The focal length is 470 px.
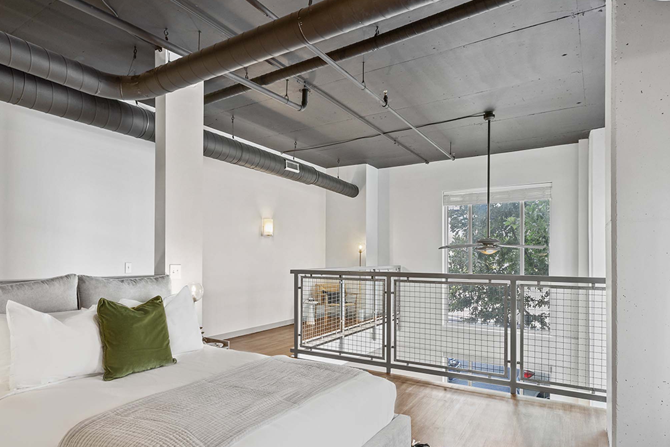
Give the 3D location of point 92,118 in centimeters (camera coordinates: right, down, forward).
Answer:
(-227, -98, 418)

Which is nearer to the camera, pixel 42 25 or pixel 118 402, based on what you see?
pixel 118 402

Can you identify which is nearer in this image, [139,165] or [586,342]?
[139,165]

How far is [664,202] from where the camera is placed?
3.10m

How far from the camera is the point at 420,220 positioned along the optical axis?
9.05m

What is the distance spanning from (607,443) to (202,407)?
2.96 metres

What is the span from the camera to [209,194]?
6.62 meters

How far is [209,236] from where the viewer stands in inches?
257

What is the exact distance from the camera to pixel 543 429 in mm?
3591

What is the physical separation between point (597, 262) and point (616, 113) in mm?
3943

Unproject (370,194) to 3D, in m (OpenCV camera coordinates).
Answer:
(0.66, -0.56, 9.29)

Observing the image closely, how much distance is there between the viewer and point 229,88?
16.2 feet

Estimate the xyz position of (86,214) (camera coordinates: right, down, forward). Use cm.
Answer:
(-262, -10, 465)

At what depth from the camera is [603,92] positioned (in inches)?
231

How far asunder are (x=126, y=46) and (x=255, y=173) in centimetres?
361

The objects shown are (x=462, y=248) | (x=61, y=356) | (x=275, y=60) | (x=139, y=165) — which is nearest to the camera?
(x=61, y=356)

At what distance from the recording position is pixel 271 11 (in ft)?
12.0

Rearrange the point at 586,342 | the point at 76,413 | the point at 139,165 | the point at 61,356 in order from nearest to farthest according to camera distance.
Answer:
the point at 76,413 < the point at 61,356 < the point at 139,165 < the point at 586,342

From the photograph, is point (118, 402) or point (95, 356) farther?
point (95, 356)

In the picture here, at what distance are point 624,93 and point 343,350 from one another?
3.87 m

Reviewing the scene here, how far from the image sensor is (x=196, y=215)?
4236 millimetres

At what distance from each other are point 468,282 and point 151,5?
3.74 m

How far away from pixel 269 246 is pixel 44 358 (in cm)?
561
